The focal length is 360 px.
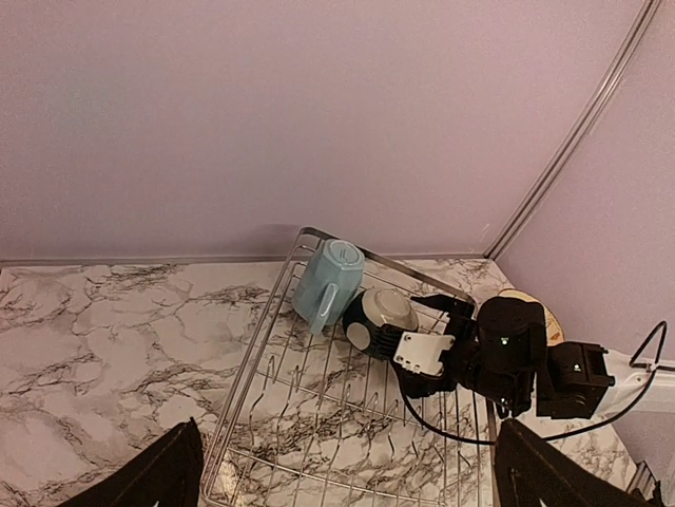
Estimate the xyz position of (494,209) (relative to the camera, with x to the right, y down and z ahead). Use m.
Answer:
(0.379, -0.129, 0.841)

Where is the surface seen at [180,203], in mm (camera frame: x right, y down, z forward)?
(-241, -84, 484)

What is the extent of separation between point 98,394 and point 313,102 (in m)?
0.467

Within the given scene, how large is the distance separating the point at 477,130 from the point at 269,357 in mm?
544

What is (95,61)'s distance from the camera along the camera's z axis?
29.4cm

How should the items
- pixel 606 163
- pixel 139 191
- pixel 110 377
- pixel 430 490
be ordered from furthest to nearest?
1. pixel 606 163
2. pixel 139 191
3. pixel 430 490
4. pixel 110 377

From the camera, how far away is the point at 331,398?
0.458 meters

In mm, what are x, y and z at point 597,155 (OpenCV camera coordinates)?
(630, -260, 706)

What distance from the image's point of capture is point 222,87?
0.392m

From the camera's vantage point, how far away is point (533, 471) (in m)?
0.068

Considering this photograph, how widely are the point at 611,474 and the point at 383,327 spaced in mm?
643

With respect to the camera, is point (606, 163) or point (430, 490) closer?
point (430, 490)

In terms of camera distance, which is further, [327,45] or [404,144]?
[404,144]

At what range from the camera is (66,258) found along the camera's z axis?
1.423 ft

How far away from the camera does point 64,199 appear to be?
0.384 metres

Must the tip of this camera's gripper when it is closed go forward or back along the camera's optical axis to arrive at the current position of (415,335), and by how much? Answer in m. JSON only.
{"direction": "forward", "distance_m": 0.297}

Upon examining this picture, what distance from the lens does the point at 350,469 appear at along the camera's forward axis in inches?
15.29

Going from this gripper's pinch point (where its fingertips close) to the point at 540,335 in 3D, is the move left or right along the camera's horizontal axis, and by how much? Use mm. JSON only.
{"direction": "right", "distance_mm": 190}

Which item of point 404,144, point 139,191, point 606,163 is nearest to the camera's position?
point 139,191

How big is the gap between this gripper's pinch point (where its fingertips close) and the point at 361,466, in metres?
0.367

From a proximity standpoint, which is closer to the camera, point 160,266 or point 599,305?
point 160,266

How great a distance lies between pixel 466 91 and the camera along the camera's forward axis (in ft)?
1.778

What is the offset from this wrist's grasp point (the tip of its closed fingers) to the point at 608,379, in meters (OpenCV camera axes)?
(0.278, 0.073, 0.198)

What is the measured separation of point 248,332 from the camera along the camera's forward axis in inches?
19.17

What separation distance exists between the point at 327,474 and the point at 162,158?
0.453 metres

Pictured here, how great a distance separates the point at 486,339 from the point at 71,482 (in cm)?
45.5

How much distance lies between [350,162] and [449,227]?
13.92 inches
